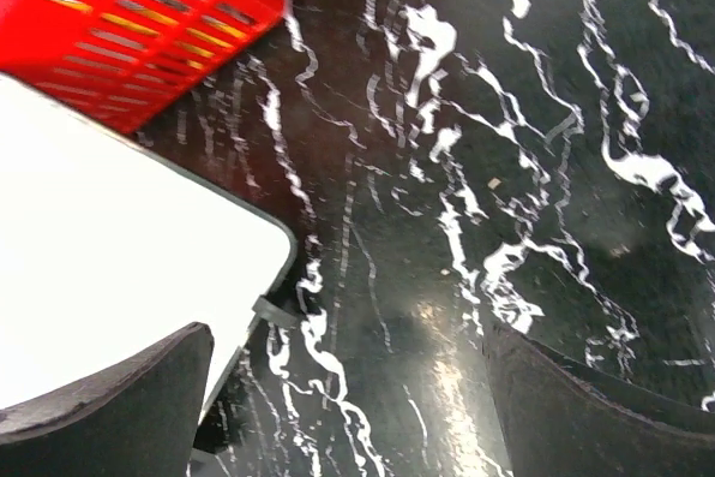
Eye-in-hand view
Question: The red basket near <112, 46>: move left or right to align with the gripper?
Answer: right

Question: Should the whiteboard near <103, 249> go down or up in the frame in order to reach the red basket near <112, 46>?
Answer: up

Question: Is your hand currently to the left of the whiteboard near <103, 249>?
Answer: no

